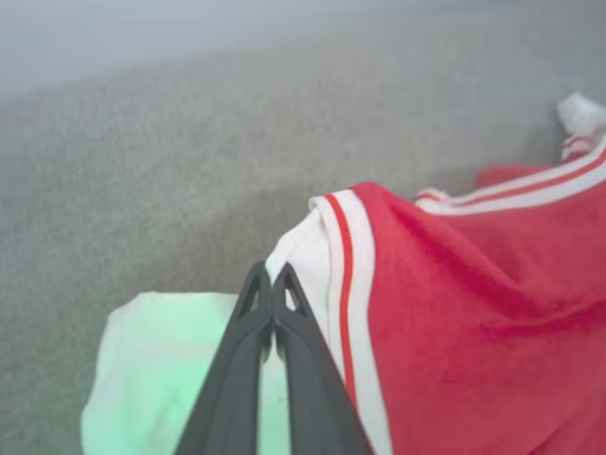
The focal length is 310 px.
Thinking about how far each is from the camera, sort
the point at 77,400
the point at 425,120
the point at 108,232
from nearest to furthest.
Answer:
1. the point at 77,400
2. the point at 108,232
3. the point at 425,120

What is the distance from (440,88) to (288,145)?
0.536 feet

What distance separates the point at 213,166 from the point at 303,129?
0.232 ft

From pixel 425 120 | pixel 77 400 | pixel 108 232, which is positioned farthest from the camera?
pixel 425 120

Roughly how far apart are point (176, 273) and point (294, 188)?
85 mm

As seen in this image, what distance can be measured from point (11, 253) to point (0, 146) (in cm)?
7.0

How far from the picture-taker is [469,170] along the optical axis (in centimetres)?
24.2

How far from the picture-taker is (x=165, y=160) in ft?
0.58

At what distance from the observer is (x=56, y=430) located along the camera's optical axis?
110 millimetres

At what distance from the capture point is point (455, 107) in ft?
0.91

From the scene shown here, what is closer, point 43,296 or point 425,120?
point 43,296

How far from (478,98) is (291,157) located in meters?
0.20

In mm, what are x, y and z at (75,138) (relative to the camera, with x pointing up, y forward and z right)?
(53, 171, -132)

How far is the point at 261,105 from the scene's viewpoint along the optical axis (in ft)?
0.71

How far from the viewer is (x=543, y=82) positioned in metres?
0.28

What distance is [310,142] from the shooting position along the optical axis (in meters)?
0.21

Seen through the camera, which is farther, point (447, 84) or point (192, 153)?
point (447, 84)

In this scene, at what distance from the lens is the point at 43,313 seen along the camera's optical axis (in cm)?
12.6

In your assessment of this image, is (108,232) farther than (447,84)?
No

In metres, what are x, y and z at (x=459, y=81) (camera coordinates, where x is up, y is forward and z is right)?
(0.129, 0.286, 0.139)

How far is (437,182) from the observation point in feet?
0.74

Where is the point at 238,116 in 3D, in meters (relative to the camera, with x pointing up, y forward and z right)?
(0.074, 0.208, -0.043)

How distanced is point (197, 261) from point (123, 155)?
0.08m
